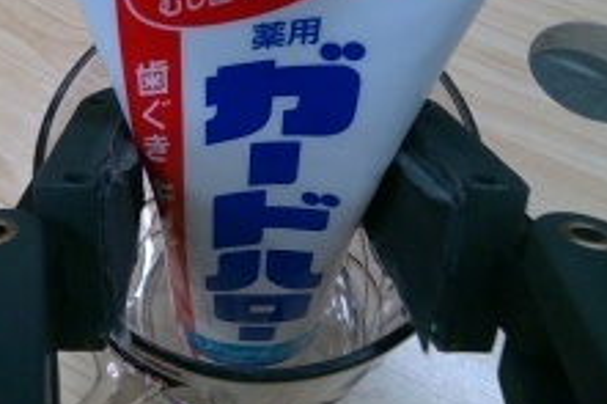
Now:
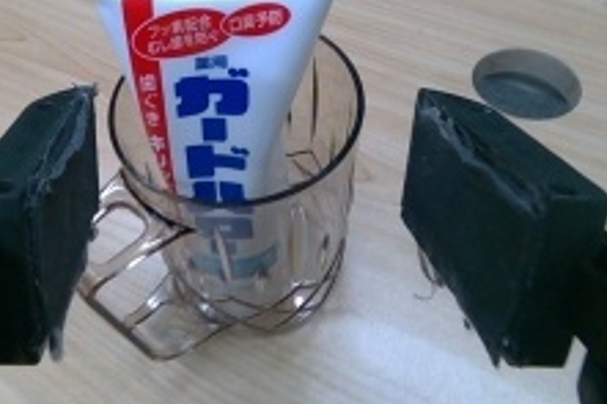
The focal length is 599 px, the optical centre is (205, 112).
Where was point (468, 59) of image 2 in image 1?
[521, 32]
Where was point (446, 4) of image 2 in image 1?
out of view
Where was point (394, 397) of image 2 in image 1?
out of view
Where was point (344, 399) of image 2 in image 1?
out of view
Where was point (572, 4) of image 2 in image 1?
out of view
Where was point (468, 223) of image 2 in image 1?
on the gripper
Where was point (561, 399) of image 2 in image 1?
out of view
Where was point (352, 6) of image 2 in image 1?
out of view
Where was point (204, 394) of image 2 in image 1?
out of view
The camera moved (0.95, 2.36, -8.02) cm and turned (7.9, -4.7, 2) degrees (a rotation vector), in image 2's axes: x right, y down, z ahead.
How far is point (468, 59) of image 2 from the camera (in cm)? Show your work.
In image 1: (521, 32)
Lens distortion: small
Without the rotation = (521, 32) rotated by (-7.9, 4.7, -2) degrees = (581, 101)
Parallax in x = 581 - 468 = 113 px
Pixels from centre = 581 - 205 = 376 px
Depth = (focal length × move right - pixels from centre × move ahead) / parallax = (599 × 0.95 - 376 × (-8.02)) / 113 = (569.05 - (-3015.52)) / 113 = 3584.57 / 113 = 31.7 cm
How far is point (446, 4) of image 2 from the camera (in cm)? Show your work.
In image 1: out of view, so can't triangulate
Depth ≈ 34.2 cm
